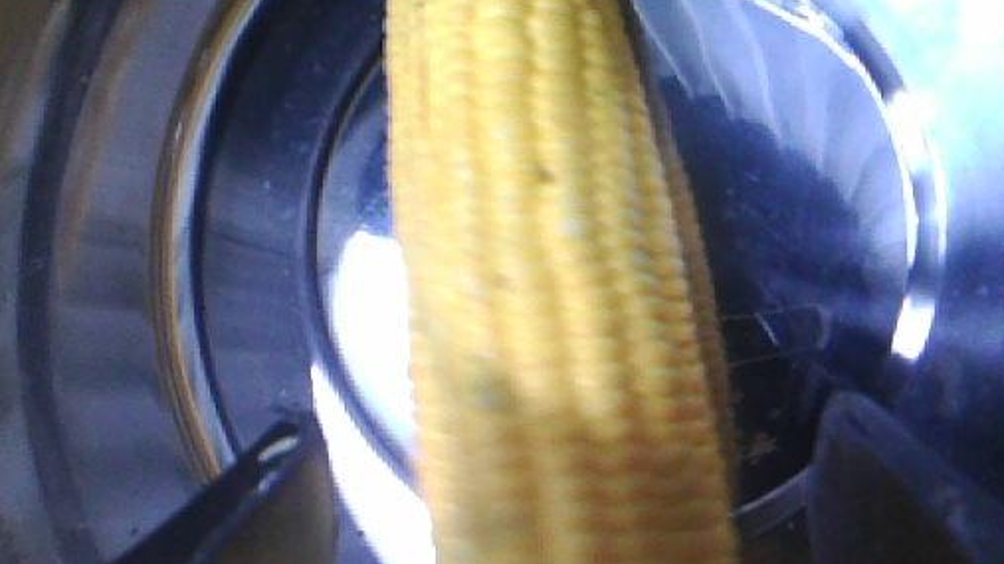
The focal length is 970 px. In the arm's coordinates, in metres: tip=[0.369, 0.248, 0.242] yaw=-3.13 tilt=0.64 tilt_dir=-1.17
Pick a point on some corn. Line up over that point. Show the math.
Corn: at (569, 371)
Going straight down, the gripper lands at: (610, 467)
Gap right in the picture ≈ -0.006 m
Gap up in the picture ≈ 0.014 m
Picture right, in the arm's axes = (cos(yaw), sin(yaw)) = (cos(-3.13), sin(-3.13)) = (-1.000, -0.012)
Picture up, in the arm's axes = (-sin(yaw), cos(yaw)) = (0.012, -1.000)
Move = gap right * picture right + gap up * picture up = -0.006 * (-1.000, -0.012) + 0.014 * (0.012, -1.000) = (0.006, -0.014) m
Target = tip + move = (0.369, 0.248) + (0.006, -0.014) = (0.375, 0.234) m
Length of the move = sqrt(0.006^2 + (-0.014)^2) = 0.015 m
Already lined up (within 0.02 m)? 0.015 < 0.02, so yes
